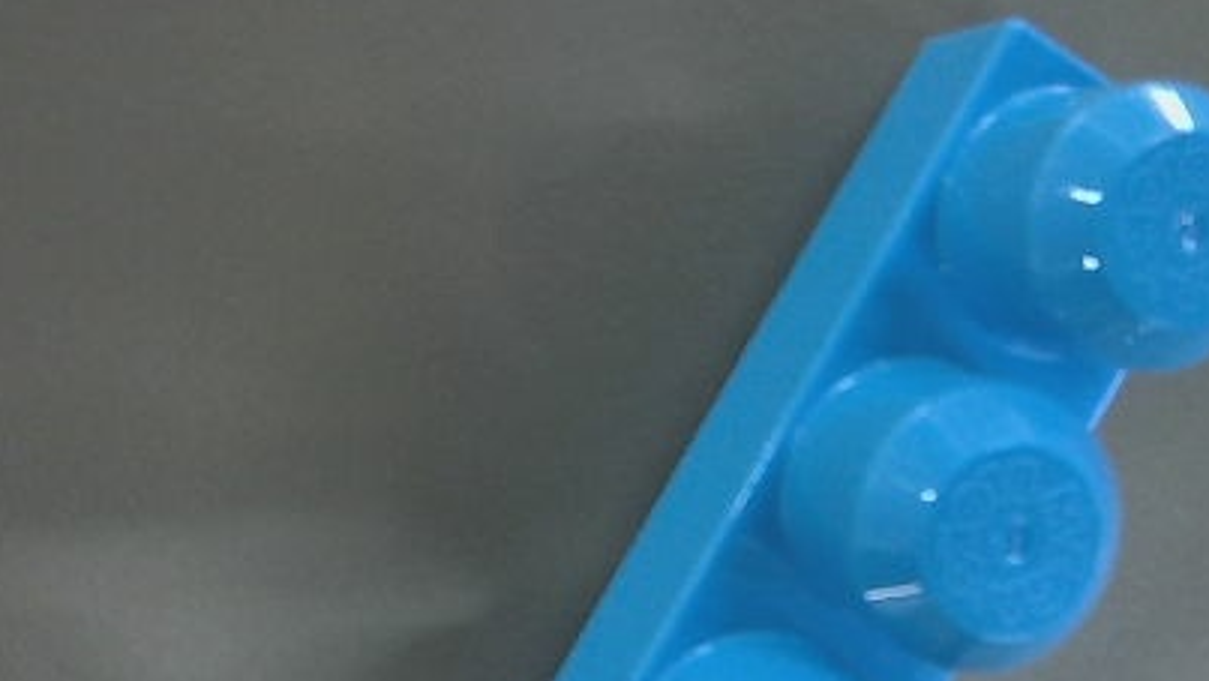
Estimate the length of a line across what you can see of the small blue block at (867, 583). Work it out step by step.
Physical size ≈ 3.9 cm
Opposite edges: (677, 473), (1009, 666)
Size in pixels = √((1009 - 677)² + (666 - 473)²) = 384 px
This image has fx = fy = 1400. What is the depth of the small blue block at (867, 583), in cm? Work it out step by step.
Distance from the camera = focal length × physical size / size in pixels = 1400 × 3.9 / 384 = 14.2 cm
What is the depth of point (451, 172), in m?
0.155
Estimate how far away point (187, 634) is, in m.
0.153
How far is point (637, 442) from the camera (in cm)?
16.1
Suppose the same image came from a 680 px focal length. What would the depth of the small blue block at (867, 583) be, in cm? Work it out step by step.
Distance from the camera = focal length × physical size / size in pixels = 680 × 3.9 / 384 = 6.9 cm
